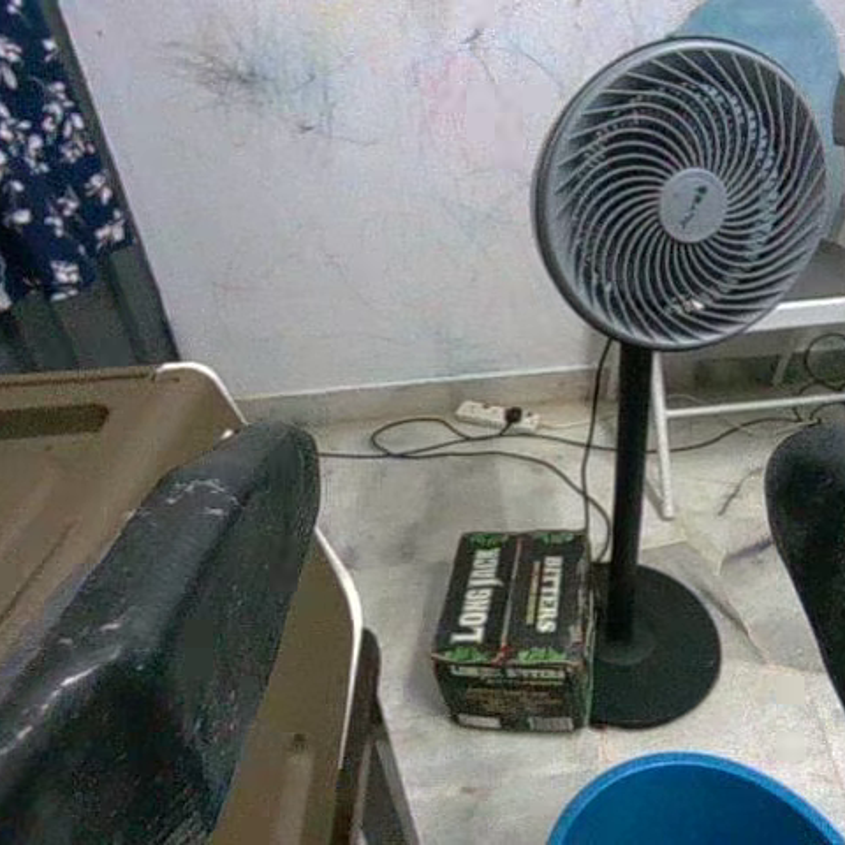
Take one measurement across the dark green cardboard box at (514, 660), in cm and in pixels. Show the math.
Physical size ≈ 25.2 cm
Opposite edges: (514, 534), (514, 729)
Size in the image = 729 − 534 = 195 px
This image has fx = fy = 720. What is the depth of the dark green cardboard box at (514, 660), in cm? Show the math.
Distance = focal length × physical size / size in the image = 720 × 25.2 / 195 = 93.0 cm
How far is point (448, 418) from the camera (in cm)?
149.0
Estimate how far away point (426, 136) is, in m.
1.26
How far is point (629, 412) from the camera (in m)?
0.83
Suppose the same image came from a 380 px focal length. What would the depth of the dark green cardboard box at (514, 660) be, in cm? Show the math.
Distance = focal length × physical size / size in the image = 380 × 25.2 / 195 = 49.1 cm
